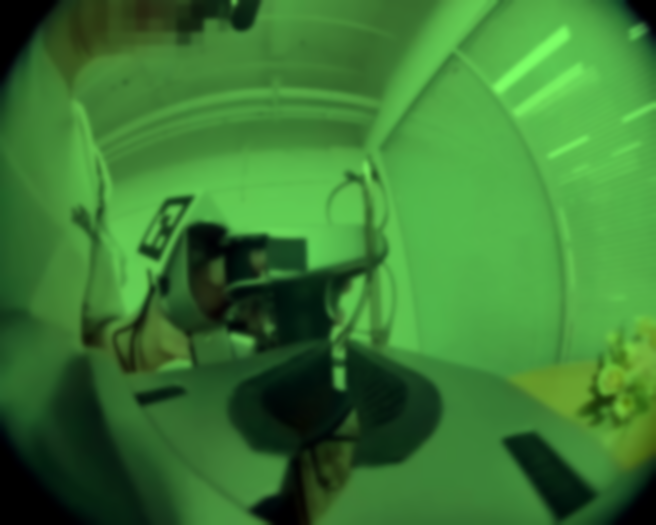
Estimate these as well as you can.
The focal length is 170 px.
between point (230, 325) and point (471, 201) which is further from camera point (471, 201)
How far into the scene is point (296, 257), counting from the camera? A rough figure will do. 11 cm
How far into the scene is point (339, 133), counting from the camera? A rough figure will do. 169 cm
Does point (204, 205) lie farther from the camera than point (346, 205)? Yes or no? no
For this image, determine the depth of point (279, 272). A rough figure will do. 11 cm
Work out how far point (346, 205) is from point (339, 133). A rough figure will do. 101 cm
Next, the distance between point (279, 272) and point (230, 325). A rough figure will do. 6 cm
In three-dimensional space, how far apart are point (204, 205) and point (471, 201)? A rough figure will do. 111 cm
